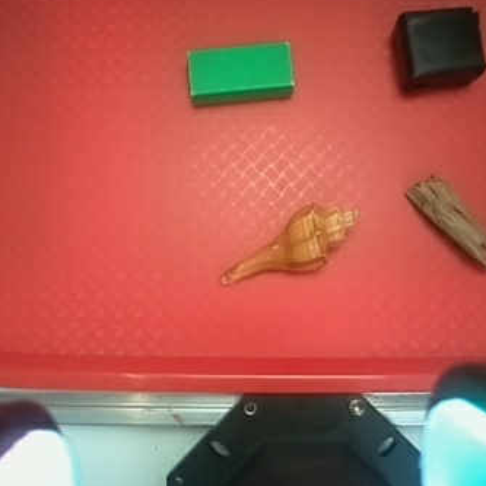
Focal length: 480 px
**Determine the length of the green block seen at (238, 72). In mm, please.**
My estimate is 62 mm.

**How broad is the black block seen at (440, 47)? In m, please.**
I'd put it at 0.050 m.

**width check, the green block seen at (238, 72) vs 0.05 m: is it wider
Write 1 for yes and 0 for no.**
0

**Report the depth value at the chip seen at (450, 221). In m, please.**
0.276 m from the camera.

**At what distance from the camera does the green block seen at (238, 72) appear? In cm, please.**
I'd say 28.2 cm.

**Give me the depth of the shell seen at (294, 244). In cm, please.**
Close to 26.8 cm.

